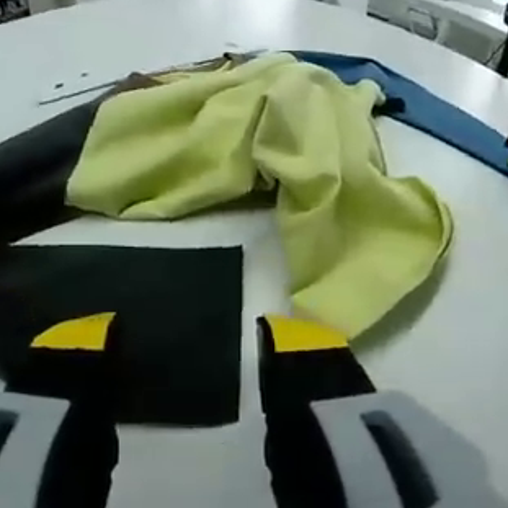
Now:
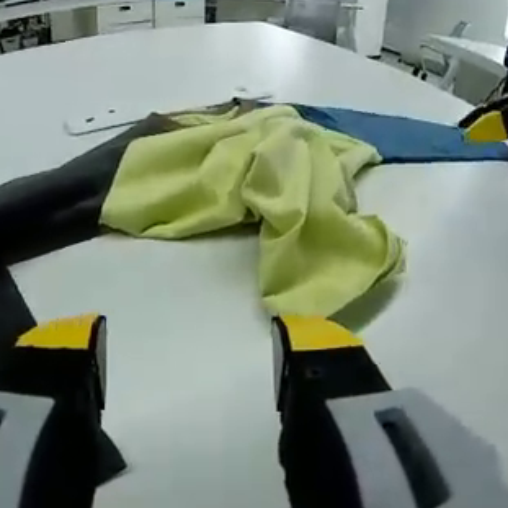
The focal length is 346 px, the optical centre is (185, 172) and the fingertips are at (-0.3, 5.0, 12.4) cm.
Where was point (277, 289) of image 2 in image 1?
[315, 276]
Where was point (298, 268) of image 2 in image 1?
[335, 249]
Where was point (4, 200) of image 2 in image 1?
out of view
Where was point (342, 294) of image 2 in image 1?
[393, 282]
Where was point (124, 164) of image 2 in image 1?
[96, 129]
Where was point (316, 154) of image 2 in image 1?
[338, 101]
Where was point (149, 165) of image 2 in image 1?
[127, 128]
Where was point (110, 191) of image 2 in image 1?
[78, 164]
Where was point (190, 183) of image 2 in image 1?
[179, 147]
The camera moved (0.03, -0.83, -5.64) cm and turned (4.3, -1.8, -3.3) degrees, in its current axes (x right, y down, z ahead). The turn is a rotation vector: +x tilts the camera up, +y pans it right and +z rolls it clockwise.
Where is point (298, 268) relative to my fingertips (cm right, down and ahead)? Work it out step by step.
Match in image 1: (335, 249)
Lens distortion: large, but it has little effect on this depth
With the camera's turn undone = (335, 249) rotated by (-4.3, 1.8, 3.3) degrees = (346, 287)
Shift in x = 346 − 298 = 48 px
Pixels from centre = 346 − 185 = 161 px
Depth = (focal length × move right − pixels from centre × move ahead) / shift = (346 × 0.03 − 161 × (-5.64)) / 48 = (10.38 − (-908.04)) / 48 = 918.42 / 48 = 19.1 cm
Right of the camera ≈ 6.7 cm
Down from the camera ≈ 5.7 cm
From the fingertips = (right, down, depth) − fingertips = (6.7, 5.7, 19.1) − (-0.3, 5.0, 12.4) = (7.0, 0.7, 6.7) cm
Would the fingertips close on that exact spot? no
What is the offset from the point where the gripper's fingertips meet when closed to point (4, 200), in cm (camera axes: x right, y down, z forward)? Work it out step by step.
Match in image 1: out of view, so can't triangulate
Depth ≈ 22.4 cm
Right of the camera ≈ -13.0 cm
Down from the camera ≈ 2.0 cm
From the fingertips = (right, down, depth) − fingertips = (-13.0, 2.0, 22.4) − (-0.3, 5.0, 12.4) = (-12.7, -3.0, 10.0) cm
Would the fingertips close on that exact spot? no
